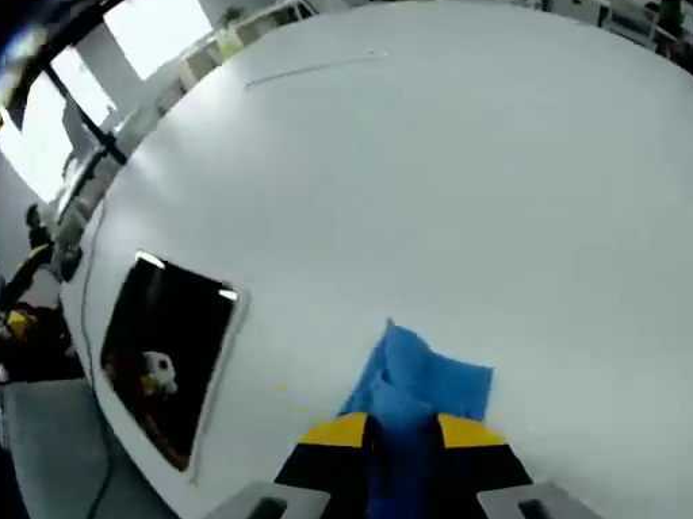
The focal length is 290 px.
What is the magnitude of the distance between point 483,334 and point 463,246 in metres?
0.059

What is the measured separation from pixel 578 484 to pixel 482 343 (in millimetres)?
108

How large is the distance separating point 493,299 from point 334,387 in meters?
0.106

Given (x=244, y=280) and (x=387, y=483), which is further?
(x=244, y=280)

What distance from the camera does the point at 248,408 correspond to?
0.162m

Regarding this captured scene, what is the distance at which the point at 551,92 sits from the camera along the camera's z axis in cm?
23.2

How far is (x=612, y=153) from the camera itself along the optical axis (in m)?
0.170

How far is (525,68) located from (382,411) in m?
0.437

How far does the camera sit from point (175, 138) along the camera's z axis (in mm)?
482

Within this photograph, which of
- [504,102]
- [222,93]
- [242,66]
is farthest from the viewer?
[242,66]

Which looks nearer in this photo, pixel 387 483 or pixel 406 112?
pixel 387 483

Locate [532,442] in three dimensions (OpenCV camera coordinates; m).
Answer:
(0.095, 0.095, 0.102)

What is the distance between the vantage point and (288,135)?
30.0cm

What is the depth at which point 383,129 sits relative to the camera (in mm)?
255

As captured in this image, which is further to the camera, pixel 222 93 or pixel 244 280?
pixel 222 93

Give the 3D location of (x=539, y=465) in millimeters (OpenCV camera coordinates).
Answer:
(98, 107, 94)

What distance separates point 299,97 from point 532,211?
0.331 meters

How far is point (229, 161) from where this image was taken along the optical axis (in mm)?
317

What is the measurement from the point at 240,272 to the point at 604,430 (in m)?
0.276

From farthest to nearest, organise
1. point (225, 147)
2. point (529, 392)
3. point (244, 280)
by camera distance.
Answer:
1. point (225, 147)
2. point (244, 280)
3. point (529, 392)

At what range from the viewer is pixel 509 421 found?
113 millimetres

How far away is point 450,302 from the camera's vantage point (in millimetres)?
157

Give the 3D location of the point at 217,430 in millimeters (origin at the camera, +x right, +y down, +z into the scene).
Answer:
(-97, 116, 160)
